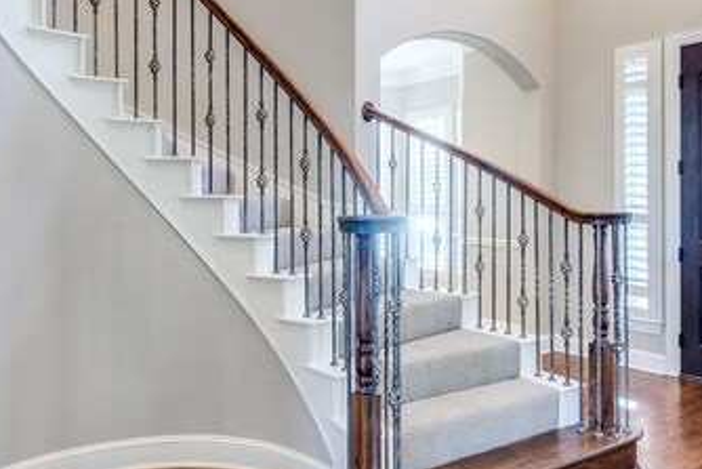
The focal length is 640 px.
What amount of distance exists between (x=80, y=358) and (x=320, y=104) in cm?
196

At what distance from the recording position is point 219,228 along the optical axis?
2.97 meters

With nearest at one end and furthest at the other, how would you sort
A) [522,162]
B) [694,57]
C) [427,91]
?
1. [694,57]
2. [522,162]
3. [427,91]

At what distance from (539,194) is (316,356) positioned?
4.16 feet

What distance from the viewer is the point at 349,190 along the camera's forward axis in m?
3.88

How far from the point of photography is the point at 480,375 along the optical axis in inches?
121

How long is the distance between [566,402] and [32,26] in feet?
9.72

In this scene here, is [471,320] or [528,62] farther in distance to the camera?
[528,62]

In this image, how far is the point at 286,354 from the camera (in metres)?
2.86

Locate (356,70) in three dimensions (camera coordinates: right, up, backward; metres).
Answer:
(0.03, 0.97, -3.73)

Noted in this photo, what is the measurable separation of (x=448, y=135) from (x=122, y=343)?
5.44m

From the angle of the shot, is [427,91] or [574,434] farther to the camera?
[427,91]

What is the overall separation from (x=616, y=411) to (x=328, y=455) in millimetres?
1350

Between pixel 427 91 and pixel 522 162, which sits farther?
pixel 427 91

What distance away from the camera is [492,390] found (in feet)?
9.94

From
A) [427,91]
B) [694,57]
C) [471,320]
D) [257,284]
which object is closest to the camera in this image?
[257,284]

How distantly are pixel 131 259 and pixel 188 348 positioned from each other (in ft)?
1.63

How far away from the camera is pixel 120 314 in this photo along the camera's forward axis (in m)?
2.99

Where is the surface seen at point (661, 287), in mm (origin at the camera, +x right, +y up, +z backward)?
(2200, -364, -4586)

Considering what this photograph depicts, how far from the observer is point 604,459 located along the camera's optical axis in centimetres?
285

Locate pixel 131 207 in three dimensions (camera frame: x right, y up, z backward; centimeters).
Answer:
(-102, 13, -296)

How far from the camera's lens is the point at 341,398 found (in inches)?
103

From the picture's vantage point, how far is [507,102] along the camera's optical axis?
18.7ft
